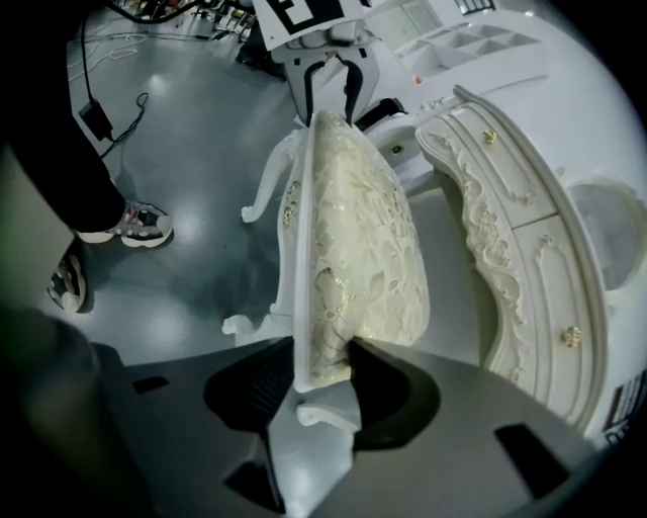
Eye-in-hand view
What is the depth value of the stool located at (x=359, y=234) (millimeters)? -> The depth is 113 mm.
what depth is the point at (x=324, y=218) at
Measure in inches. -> I'd estimate 4 in.
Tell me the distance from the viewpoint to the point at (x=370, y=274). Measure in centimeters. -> 11 cm.
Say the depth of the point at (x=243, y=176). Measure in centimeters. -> Looks like 50 cm.
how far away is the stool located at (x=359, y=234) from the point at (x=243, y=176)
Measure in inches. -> approx 24 in
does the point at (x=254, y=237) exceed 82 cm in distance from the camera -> no
